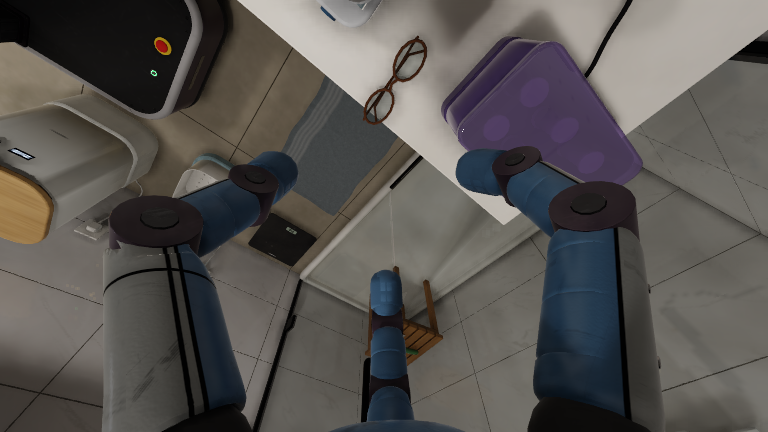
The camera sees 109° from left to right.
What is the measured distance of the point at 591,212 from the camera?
0.066 metres

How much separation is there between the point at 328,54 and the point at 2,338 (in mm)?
1363

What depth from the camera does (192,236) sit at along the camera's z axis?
0.219 feet

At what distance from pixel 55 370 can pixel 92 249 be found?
0.479 meters

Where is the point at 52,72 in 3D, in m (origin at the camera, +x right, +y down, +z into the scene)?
(-1.345, -0.582, 1.127)

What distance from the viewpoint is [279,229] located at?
157.4cm

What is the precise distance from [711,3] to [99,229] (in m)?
1.901

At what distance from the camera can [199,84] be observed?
1.062m

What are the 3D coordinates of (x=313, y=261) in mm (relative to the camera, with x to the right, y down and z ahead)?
(-434, 280, 1711)

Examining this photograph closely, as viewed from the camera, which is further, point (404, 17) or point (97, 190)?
point (97, 190)

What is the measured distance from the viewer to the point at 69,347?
3.112 ft

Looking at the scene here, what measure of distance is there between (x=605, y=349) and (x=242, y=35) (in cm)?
137.0

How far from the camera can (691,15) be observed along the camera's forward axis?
1.142ft

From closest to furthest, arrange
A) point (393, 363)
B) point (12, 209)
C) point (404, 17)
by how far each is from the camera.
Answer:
point (393, 363), point (404, 17), point (12, 209)

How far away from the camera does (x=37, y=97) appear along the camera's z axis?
1181 mm

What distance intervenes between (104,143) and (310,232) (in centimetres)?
92.8

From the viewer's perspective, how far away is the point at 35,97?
1181 mm

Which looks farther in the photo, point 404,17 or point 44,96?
point 44,96

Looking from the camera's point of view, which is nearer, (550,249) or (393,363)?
(550,249)

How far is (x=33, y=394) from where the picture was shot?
0.839 metres

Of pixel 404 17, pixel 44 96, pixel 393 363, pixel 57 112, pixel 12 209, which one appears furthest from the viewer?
pixel 44 96

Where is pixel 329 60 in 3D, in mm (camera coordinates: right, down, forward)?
(-73, -208, 371)

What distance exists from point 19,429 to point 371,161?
1426mm
